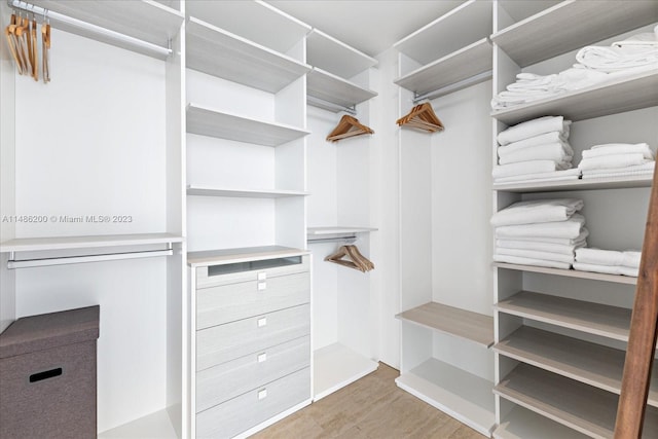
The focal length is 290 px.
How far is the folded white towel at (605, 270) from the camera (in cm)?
130.3
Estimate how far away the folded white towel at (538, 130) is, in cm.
152.8
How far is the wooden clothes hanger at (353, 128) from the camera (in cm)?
243.9
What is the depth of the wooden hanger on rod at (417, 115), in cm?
215.6
